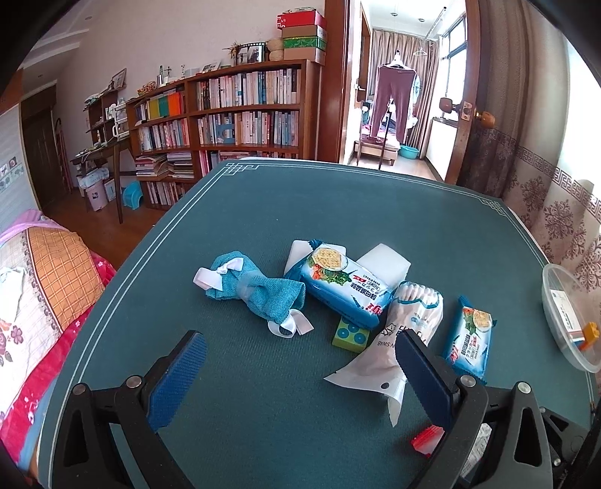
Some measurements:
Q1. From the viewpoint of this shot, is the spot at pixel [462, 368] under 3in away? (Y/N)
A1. N

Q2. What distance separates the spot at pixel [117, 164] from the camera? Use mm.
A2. 1375mm

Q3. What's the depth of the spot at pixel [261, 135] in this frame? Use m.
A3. 1.204m

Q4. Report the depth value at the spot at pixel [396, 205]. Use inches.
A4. 14.9in

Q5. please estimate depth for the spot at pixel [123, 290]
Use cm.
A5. 23.0cm

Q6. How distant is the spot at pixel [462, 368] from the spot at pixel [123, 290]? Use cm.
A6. 38.4cm

